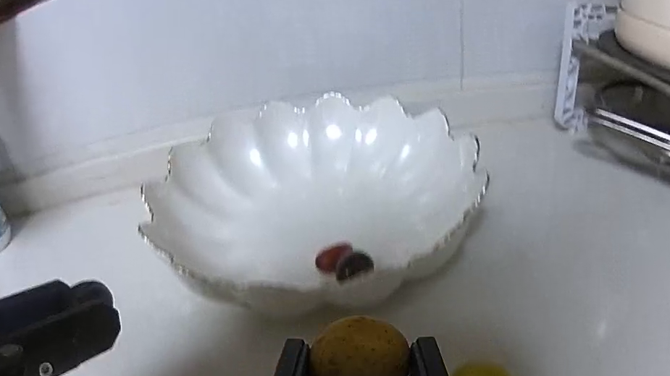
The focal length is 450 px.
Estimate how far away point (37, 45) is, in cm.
37.6
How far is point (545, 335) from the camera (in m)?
0.29
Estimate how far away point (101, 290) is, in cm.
14.3
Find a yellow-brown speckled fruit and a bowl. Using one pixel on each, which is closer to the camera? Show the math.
Yellow-brown speckled fruit: at (360, 361), depth ≈ 11.0 cm
Bowl: at (250, 182), depth ≈ 44.4 cm
Comparison: 11.0 < 44.4
Closer: yellow-brown speckled fruit
